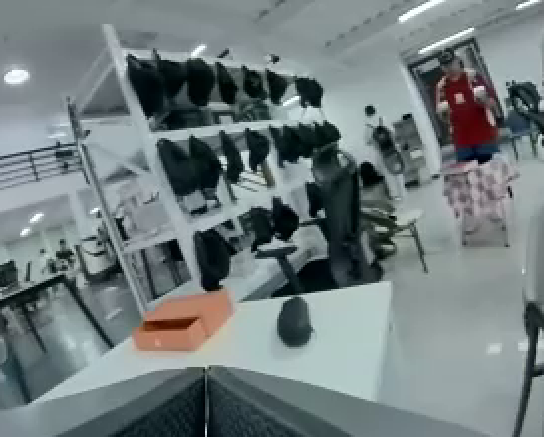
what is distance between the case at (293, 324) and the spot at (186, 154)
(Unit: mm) 880 millimeters
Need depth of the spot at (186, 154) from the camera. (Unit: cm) 121.3 centimeters
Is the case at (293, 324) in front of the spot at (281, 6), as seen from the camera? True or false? true
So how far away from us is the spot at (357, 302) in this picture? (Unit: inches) 27.6 inches
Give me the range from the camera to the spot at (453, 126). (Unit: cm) 255.4 centimeters
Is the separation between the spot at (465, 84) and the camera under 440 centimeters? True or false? true
